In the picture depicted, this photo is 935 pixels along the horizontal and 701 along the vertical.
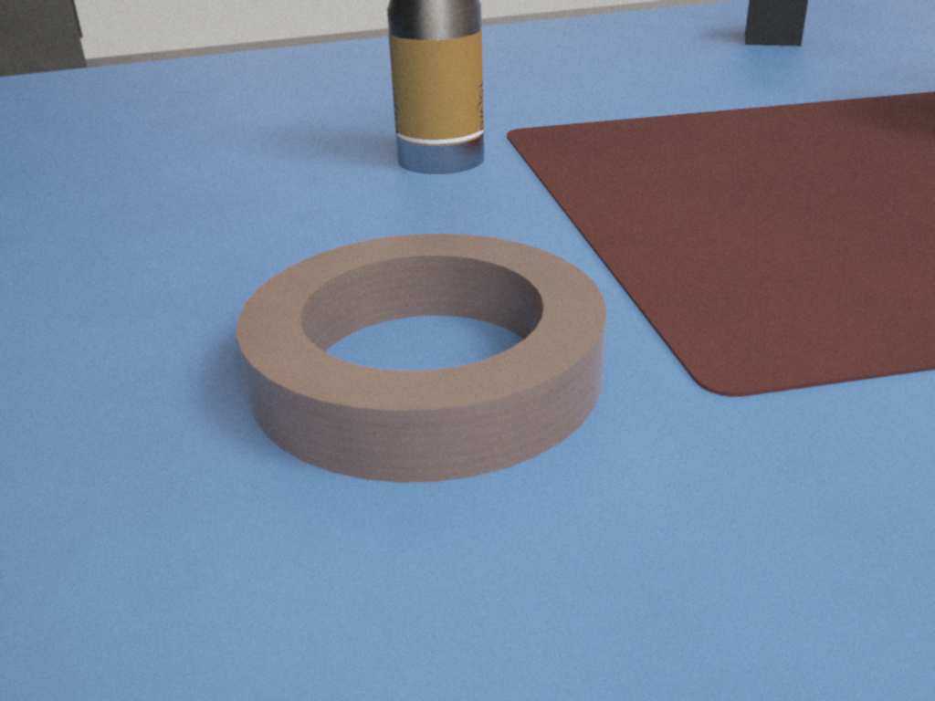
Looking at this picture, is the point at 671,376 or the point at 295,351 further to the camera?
the point at 671,376

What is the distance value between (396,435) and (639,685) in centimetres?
8.8

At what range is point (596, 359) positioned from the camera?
10.35 inches

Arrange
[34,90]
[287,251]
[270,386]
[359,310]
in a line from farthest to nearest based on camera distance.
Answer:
[34,90] > [287,251] > [359,310] > [270,386]

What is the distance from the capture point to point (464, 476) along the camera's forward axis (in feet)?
0.805

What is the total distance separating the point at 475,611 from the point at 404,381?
6.7 cm

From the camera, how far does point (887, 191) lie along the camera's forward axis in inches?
16.26

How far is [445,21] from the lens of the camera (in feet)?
1.370

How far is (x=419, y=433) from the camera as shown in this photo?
0.236 meters

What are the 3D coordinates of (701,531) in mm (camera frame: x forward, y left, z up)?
(225, -59, -45)

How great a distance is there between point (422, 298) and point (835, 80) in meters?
0.400

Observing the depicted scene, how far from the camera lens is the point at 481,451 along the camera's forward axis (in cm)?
24.3

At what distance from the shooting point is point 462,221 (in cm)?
40.1

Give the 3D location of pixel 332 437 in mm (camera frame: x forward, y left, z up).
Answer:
(243, 36, -24)

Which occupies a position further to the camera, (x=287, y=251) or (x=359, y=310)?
(x=287, y=251)

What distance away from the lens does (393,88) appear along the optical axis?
0.448 m

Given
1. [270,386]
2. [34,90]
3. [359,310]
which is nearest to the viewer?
[270,386]

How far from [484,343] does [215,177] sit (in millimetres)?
222

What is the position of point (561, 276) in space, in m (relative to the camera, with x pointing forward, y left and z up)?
(0.297, -0.031, 0.025)

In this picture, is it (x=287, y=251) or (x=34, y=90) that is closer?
(x=287, y=251)

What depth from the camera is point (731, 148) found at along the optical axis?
0.471 meters

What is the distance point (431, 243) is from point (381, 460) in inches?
4.19

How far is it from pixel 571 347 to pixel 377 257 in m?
0.089
